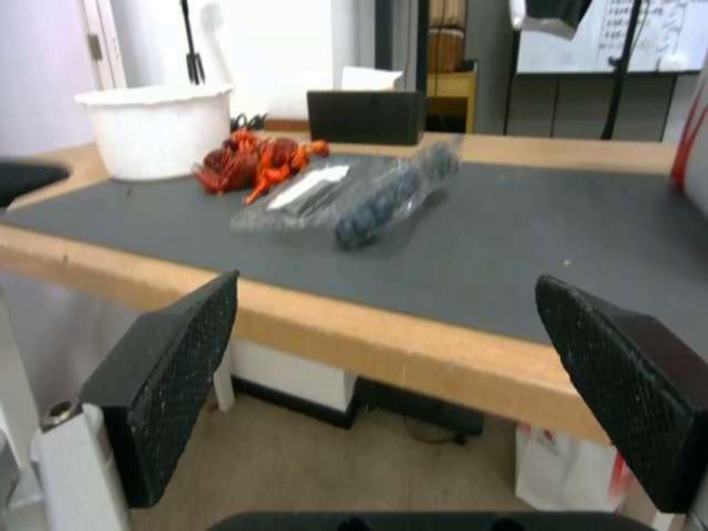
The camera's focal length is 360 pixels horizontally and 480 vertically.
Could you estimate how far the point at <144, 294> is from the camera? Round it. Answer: Close to 29cm.
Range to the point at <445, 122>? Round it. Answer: The depth is 229cm.
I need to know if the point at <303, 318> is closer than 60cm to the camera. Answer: Yes.
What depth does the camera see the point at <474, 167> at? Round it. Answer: It's 55cm away.
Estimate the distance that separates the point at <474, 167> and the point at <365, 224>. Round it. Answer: approx 30cm
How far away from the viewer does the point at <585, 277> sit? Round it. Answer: The depth is 27cm.
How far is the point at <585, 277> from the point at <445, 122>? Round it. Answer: Around 218cm, point to point.
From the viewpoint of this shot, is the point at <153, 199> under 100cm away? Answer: Yes.
